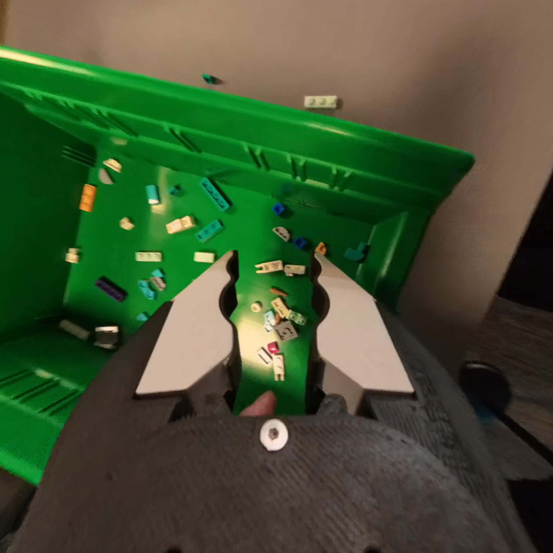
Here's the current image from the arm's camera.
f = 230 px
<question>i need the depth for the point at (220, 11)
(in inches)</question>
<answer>About 7.4in from the camera.</answer>
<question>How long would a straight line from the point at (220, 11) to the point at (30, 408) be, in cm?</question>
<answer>They're about 32.8cm apart.</answer>
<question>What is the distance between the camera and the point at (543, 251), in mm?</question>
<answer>The camera is 241mm from the point at (543, 251).</answer>
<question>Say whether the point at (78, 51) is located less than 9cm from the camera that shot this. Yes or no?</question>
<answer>No.</answer>
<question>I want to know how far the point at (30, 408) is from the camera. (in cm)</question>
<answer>Depth: 15.6cm.</answer>
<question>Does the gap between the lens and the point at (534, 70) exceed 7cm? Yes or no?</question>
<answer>Yes.</answer>
